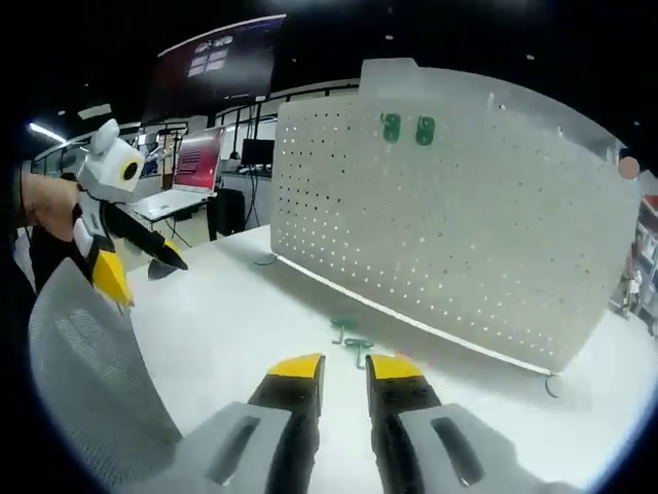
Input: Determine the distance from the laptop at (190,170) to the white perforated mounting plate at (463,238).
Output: About 89.7 cm
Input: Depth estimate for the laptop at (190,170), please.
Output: About 64.8 cm
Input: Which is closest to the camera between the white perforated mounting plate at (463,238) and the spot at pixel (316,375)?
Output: The spot at pixel (316,375)
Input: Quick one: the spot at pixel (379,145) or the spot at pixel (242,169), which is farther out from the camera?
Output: The spot at pixel (242,169)
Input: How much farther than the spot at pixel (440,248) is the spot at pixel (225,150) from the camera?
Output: About 443.6 cm
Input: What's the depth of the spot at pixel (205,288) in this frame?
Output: About 37.1 cm
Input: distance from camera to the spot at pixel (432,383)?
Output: About 24.5 cm
